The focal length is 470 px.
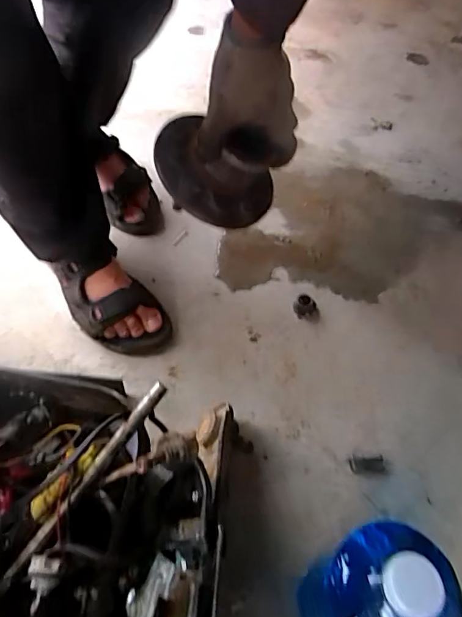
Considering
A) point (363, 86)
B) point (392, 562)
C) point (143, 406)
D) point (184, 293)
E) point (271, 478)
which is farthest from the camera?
point (363, 86)

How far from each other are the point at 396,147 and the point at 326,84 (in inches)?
12.23

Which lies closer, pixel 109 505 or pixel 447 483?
pixel 109 505

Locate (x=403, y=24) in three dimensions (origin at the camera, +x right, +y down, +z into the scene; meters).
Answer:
(0.539, -0.886, 1.407)

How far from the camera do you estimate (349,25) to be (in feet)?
4.14

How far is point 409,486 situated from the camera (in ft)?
2.08

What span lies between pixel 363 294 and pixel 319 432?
25.5 cm

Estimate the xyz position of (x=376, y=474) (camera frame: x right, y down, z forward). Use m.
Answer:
(0.192, 0.215, 0.640)

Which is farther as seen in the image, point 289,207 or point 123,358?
point 289,207

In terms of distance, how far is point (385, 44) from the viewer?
133.3cm

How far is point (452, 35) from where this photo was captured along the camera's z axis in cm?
134.8

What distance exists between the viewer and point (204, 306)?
771 mm

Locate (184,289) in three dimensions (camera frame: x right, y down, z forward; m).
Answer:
(-0.077, -0.033, 0.784)

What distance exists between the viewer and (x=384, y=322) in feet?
2.51

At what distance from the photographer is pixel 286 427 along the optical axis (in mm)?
670

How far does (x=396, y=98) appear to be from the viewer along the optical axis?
113.6 cm

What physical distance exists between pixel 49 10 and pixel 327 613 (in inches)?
28.74

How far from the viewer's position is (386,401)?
27.20 inches

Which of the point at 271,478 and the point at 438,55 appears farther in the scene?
the point at 438,55

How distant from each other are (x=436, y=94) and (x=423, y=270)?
60.4 centimetres

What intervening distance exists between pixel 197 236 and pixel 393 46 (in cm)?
96.7

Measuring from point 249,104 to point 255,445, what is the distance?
435mm

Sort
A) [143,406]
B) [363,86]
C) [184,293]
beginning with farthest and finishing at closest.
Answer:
[363,86]
[184,293]
[143,406]
